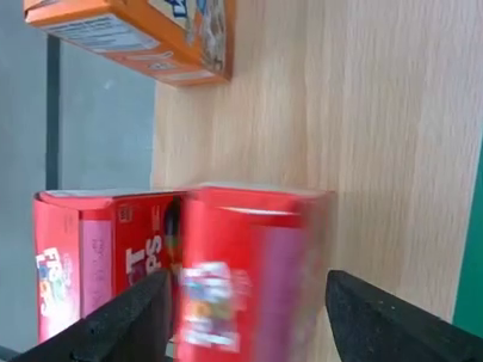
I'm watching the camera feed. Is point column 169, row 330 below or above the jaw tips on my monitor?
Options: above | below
below
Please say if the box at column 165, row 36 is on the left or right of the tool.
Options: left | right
left
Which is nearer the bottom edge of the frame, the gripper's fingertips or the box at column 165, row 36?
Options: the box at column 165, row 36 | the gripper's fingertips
the gripper's fingertips
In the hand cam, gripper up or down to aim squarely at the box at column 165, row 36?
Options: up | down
up
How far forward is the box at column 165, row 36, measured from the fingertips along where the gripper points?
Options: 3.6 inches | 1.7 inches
3.6 inches
